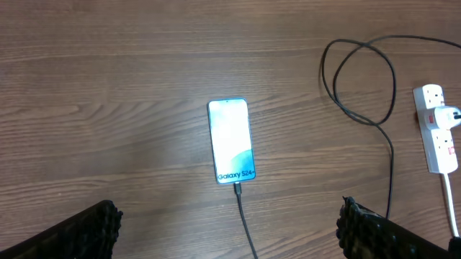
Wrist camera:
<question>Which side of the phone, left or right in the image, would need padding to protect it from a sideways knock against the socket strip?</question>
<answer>right</answer>
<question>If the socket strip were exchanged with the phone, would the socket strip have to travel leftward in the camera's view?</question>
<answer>yes</answer>
